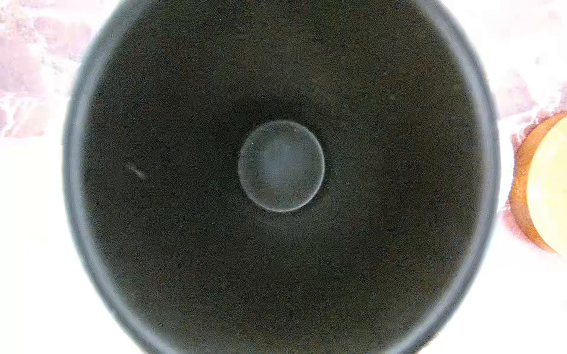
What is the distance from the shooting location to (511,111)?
0.499ft

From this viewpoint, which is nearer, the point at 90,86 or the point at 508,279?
the point at 90,86

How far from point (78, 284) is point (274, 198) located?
0.156 metres

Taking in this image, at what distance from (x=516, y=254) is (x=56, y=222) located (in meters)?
0.350

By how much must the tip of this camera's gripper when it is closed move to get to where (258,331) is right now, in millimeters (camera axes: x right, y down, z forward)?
(-6, -13, -41)

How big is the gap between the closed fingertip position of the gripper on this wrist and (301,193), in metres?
0.061

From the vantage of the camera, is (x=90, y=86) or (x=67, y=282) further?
(x=67, y=282)

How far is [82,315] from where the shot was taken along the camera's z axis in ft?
0.483

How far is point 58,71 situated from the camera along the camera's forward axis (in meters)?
0.139

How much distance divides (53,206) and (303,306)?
19.0 cm

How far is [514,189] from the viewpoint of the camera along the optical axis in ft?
0.502

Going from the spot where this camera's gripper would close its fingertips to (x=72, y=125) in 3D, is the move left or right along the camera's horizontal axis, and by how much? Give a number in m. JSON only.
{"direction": "left", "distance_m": 0.042}

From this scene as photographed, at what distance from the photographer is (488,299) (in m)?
0.158

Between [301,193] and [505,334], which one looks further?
[505,334]

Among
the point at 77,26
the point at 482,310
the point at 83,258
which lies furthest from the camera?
the point at 482,310

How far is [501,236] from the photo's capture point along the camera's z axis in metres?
0.156

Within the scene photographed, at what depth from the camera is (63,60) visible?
13.9 cm

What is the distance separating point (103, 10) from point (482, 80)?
21.2 centimetres

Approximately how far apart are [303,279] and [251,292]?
0.067 ft

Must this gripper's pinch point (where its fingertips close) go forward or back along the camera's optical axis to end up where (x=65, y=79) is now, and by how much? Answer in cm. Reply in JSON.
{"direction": "forward", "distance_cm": 4.5}

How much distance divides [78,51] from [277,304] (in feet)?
0.656

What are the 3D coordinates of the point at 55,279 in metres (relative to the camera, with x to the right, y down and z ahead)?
(-0.166, 0.070, 0.145)

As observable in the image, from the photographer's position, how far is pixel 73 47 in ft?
0.455

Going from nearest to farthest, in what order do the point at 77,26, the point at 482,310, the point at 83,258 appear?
the point at 83,258 < the point at 77,26 < the point at 482,310

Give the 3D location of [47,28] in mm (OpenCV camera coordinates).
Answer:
(-163, -96, 138)

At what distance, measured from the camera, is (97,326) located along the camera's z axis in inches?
5.83

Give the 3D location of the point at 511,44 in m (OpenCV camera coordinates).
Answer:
(0.172, -0.093, 0.150)
